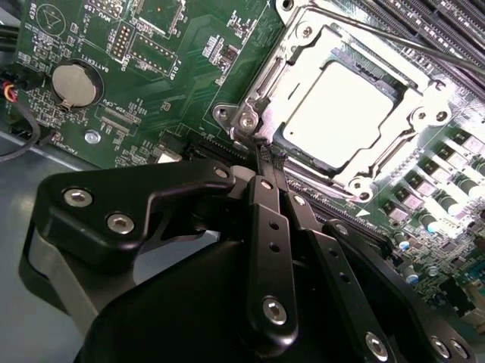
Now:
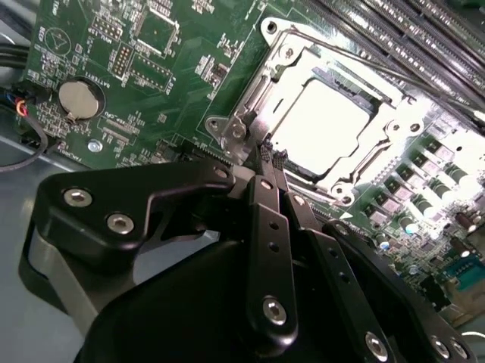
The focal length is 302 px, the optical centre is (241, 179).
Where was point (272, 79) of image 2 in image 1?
[287, 62]
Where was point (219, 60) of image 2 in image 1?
[229, 41]
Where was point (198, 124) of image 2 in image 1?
[205, 113]
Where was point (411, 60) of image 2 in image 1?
[440, 40]
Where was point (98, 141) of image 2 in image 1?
[96, 131]
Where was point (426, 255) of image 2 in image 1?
[447, 256]
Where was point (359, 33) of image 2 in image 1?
[385, 9]
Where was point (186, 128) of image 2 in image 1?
[192, 117]
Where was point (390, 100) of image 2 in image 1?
[416, 85]
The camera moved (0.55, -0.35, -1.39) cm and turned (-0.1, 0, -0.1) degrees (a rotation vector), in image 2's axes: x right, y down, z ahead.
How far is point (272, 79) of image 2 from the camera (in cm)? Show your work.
Same point in image 1: (287, 62)
Lens distortion: small
Without the rotation = (287, 62) rotated by (0.1, 0, 0.1) degrees = (287, 61)
Shift in y = 61 - 79 = -18 px
Pixels from centre = 61 - 179 = -118 px
Depth = (focal length × move down - pixels from centre × move ahead) / shift = (302 × (-0.35) - (-118) × (-1.39)) / (-18) = (-105.7 - 164.02) / (-18) = -269.72 / (-18) = 15.0 cm
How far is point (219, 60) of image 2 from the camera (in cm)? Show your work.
Same point in image 1: (229, 41)
Lens distortion: small
Without the rotation = (229, 41) rotated by (0.1, 0, 0.1) degrees = (229, 40)
Shift in y = 40 - 60 = -20 px
Pixels from centre = 40 - 179 = -139 px
Depth = (focal length × move down - pixels from centre × move ahead) / shift = (302 × (-0.35) - (-139) × (-1.39)) / (-20) = (-105.7 - 193.21) / (-20) = -298.91 / (-20) = 14.9 cm
